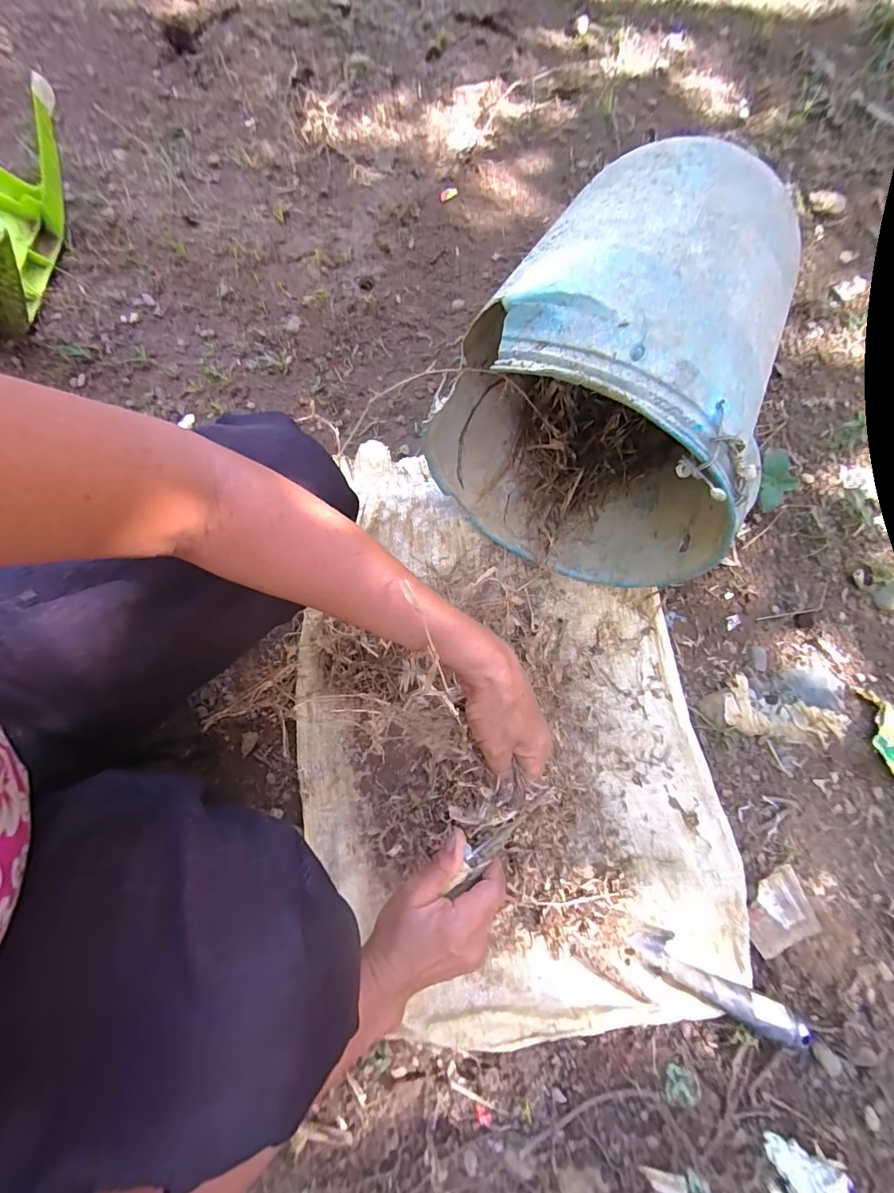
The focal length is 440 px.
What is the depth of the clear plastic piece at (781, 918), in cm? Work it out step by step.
Opposite edges: (761, 880), (794, 946)
Actual span ≈ 7.8 cm
Apparent span = sqrt((794 - 761)^2 + (946 - 880)^2) = 74 px
Depth = focal length * actual span / apparent span = 440 * 7.8 / 74 = 46.4 cm
